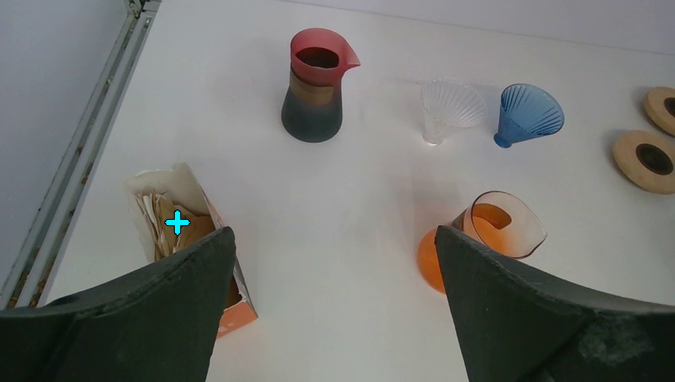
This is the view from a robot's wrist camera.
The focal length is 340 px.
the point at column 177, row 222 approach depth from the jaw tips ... 10.3 centimeters.
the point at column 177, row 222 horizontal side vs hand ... Left.
